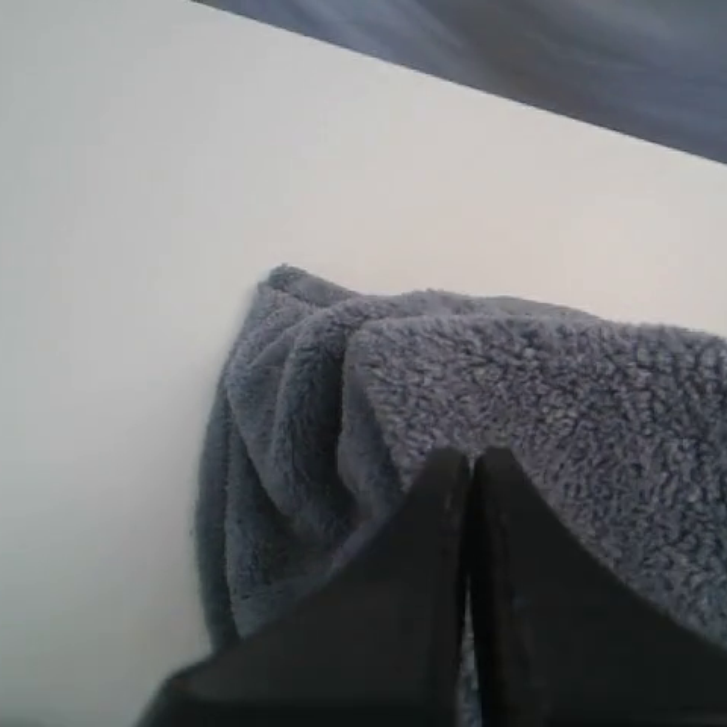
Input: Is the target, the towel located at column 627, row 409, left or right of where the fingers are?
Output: Right
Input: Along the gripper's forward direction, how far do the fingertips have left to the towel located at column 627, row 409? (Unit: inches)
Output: Approx. 1.2 in
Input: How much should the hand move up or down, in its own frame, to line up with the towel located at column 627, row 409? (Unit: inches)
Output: Up: 0.3 in
